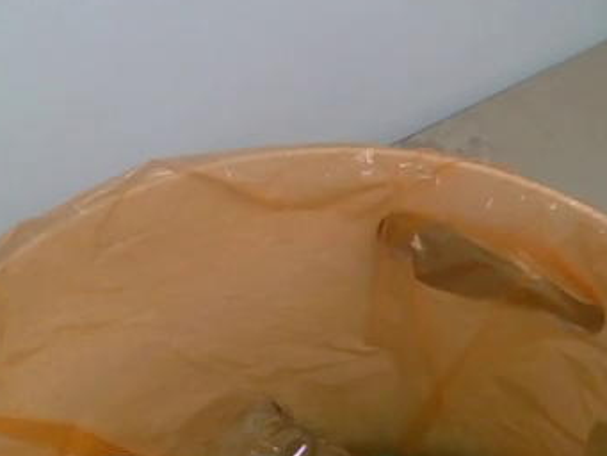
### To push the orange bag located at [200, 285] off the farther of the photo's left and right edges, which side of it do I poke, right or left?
left

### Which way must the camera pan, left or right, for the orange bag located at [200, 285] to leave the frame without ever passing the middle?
right

